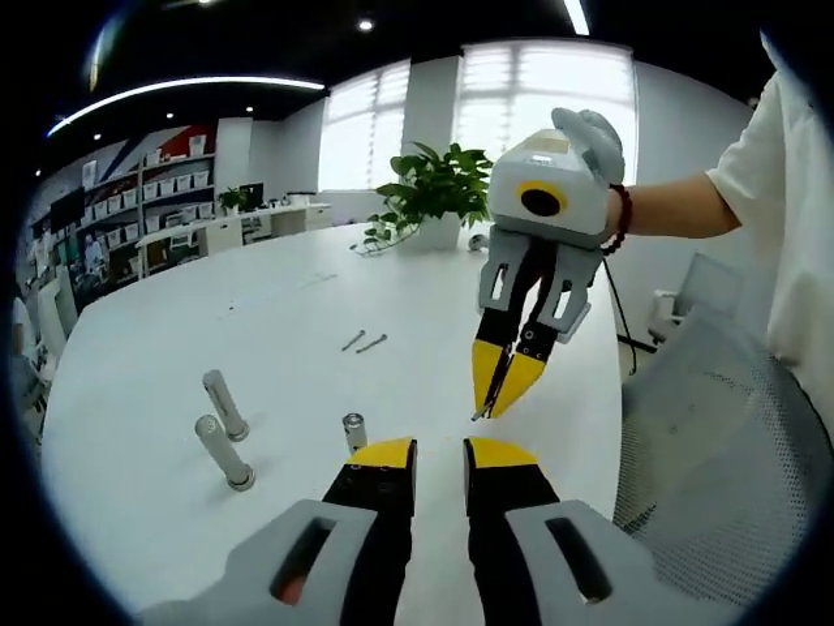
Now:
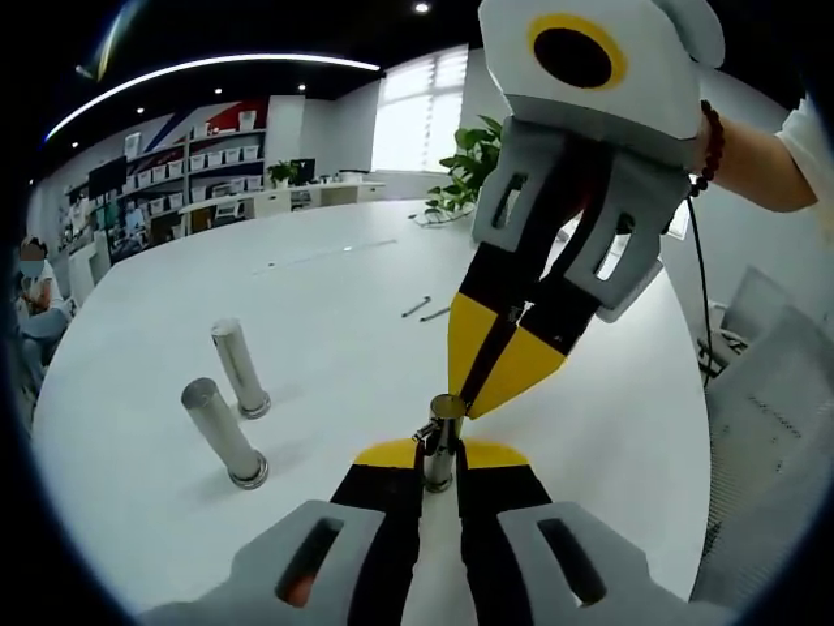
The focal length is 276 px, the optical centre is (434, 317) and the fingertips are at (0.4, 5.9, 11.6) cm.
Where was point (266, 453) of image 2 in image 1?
[251, 464]
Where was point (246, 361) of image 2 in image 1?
[229, 400]
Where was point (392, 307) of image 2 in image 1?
[336, 341]
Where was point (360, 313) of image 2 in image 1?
[310, 350]
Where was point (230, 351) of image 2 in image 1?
[217, 393]
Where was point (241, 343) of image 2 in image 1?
[224, 387]
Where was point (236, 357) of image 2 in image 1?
[221, 398]
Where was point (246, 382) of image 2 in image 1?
[230, 415]
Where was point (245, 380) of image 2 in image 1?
[229, 413]
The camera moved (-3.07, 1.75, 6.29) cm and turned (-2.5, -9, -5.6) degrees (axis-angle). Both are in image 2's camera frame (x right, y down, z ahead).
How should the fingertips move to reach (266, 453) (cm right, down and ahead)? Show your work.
Match in image 1: (251, 464)
Lens distortion: too large to triangulate
Depth ≈ 12.6 cm
Right of the camera ≈ -9.9 cm
Down from the camera ≈ 8.0 cm
Offset = (right, down, depth) - fingertips = (-9.9, 8.0, 12.6) - (0.4, 5.9, 11.6) = (-10.3, 2.1, 1.0) cm
Between the fingers? no
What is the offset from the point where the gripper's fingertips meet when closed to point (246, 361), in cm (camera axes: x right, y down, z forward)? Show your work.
Match in image 1: (229, 400)
Lens distortion: too large to triangulate
Depth ≈ 13.6 cm
Right of the camera ≈ -11.3 cm
Down from the camera ≈ 2.6 cm
Offset = (right, down, depth) - fingertips = (-11.3, 2.6, 13.6) - (0.4, 5.9, 11.6) = (-11.7, -3.3, 2.0) cm
Between the fingers? no
